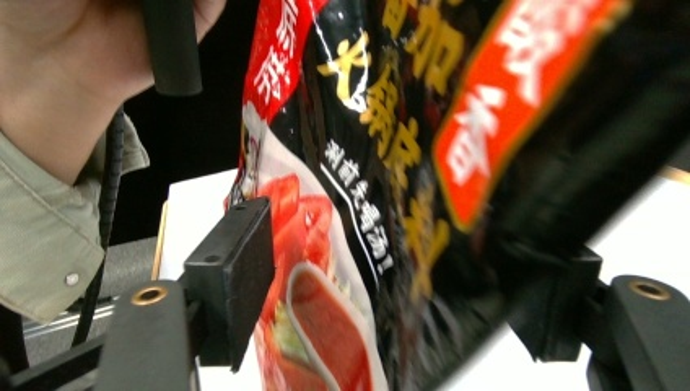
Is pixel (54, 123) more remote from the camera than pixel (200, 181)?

no

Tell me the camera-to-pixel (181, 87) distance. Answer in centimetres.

~19.1 cm

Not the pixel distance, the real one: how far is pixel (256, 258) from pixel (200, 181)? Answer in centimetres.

~41.7 cm

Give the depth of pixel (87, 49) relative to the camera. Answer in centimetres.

~17.3 cm

